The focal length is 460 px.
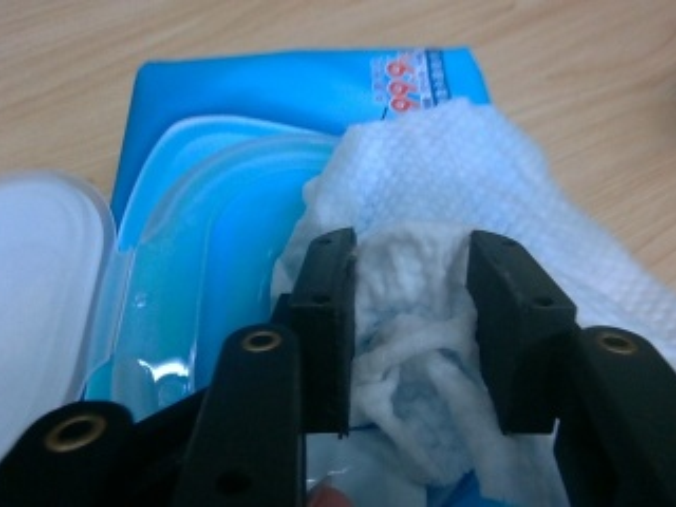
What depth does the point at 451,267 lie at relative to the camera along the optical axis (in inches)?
4.09

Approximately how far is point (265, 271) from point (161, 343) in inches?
1.06

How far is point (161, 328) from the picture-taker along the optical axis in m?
0.100

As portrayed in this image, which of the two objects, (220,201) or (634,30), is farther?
(634,30)

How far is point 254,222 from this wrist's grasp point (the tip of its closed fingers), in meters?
0.041

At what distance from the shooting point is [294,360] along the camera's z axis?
0.068 meters

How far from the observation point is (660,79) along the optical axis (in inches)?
9.12

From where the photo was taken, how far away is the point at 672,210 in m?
0.193

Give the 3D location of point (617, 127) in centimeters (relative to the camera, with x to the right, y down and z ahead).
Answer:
(13.8, -6.2, 21.7)

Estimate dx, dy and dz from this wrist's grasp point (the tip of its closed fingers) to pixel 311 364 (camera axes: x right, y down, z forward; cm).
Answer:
(-2.2, 1.1, -3.6)

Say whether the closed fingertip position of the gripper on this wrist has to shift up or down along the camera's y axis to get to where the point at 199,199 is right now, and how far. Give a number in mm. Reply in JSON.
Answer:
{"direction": "up", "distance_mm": 21}

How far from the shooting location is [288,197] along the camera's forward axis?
12.0 cm

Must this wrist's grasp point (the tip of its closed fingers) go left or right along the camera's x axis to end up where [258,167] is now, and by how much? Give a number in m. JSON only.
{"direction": "left", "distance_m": 0.039}

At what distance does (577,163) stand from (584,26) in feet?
0.345

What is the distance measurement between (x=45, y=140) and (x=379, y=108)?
0.173 metres

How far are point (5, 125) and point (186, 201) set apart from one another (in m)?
0.171

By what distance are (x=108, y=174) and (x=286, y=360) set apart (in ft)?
0.593

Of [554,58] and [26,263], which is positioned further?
[554,58]

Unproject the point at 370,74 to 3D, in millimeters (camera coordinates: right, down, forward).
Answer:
(11, -57, 146)

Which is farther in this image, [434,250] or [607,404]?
[434,250]

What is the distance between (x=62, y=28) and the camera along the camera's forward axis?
0.264 m

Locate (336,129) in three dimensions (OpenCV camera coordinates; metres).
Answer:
(0.000, -0.036, 0.134)

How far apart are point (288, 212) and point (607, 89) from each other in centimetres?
20.4

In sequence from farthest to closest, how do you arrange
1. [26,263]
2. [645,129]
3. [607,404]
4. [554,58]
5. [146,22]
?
1. [146,22]
2. [554,58]
3. [645,129]
4. [26,263]
5. [607,404]

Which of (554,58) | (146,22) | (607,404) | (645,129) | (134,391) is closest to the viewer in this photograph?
(607,404)

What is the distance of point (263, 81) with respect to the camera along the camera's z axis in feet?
0.473

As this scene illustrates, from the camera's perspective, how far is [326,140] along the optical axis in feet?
0.405
